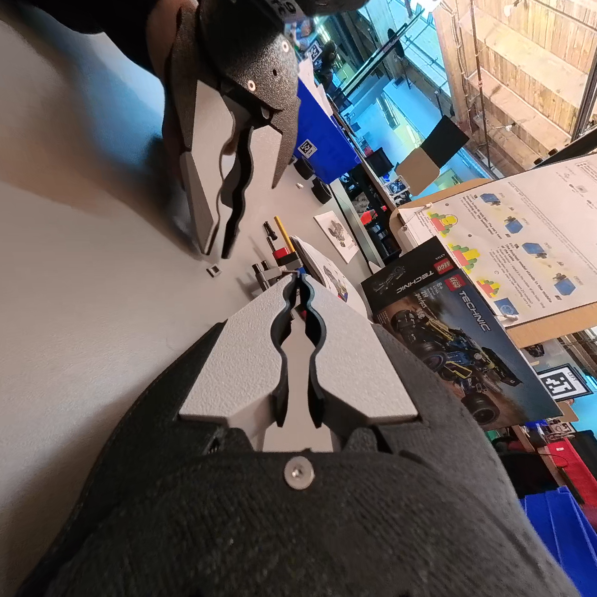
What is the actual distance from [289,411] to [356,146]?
17.505ft

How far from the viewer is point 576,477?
45.58 inches

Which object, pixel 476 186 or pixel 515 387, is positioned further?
pixel 476 186

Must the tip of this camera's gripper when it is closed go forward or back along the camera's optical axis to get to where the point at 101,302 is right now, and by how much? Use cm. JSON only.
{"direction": "back", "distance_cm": 3.1}

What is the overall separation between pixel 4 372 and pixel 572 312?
60.7cm

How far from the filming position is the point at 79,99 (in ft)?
0.573

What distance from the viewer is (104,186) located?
155 millimetres

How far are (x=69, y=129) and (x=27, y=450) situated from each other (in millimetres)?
180

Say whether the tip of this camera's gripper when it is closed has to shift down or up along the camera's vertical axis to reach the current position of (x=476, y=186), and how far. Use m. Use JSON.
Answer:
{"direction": "up", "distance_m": 0.219}

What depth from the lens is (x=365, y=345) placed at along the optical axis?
0.279ft

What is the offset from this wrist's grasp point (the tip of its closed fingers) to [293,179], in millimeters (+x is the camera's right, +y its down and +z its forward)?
(-9, -210, 320)

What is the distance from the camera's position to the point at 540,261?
1.409 feet

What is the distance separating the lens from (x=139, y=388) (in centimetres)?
11.5

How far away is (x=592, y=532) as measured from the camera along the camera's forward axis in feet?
1.019

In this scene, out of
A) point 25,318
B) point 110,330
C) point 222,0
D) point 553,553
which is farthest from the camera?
point 553,553

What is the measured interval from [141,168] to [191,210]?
0.060 metres

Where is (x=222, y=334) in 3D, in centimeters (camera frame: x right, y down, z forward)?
(-2.7, 1.3, 8.9)

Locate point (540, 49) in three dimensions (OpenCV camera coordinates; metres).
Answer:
(3.555, -3.647, 3.674)

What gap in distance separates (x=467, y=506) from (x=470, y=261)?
51.1 centimetres

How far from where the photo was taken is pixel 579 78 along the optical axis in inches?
133.34

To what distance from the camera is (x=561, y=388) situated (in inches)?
75.67

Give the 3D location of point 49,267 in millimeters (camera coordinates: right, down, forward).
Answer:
(-112, -14, 112)

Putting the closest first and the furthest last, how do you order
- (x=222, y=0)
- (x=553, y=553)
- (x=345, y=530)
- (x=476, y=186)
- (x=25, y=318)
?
(x=345, y=530) → (x=25, y=318) → (x=222, y=0) → (x=553, y=553) → (x=476, y=186)

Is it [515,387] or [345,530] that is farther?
[515,387]

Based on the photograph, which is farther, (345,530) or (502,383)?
(502,383)

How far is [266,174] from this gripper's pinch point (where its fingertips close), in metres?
0.090

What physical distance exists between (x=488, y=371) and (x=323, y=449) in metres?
0.239
